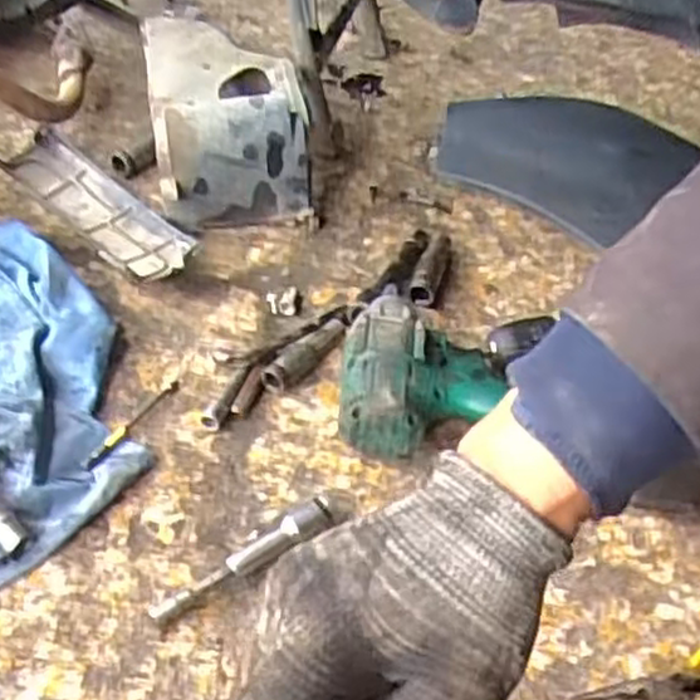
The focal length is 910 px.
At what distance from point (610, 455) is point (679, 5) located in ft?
1.448

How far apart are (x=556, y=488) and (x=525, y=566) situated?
2.7 cm

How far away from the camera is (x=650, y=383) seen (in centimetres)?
29.7

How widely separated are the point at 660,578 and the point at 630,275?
34.2 centimetres

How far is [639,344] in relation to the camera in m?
0.300

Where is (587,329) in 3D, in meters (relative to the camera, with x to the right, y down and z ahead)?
(0.079, -0.006, 0.310)

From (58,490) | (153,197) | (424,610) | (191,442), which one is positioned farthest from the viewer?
(153,197)

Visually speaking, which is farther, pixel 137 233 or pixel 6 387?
pixel 137 233

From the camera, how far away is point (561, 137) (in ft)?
2.738

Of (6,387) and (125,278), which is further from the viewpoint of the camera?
(125,278)

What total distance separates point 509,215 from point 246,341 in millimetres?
298

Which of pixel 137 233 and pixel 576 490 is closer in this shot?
pixel 576 490

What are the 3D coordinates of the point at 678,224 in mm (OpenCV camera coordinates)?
(112, -42, 321)

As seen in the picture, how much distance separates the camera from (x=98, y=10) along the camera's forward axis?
986mm

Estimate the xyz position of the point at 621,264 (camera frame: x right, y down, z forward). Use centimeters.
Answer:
(9.3, -2.9, 32.2)

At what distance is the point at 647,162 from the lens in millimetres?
835

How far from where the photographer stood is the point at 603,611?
568 millimetres

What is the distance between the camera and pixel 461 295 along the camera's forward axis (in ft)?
2.492

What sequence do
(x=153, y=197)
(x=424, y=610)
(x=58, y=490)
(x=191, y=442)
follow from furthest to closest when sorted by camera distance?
(x=153, y=197) > (x=191, y=442) > (x=58, y=490) > (x=424, y=610)

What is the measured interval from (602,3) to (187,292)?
36.0cm

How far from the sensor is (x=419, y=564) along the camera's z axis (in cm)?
28.4

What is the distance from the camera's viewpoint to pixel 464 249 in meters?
0.801

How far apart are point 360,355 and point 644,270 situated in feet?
1.037
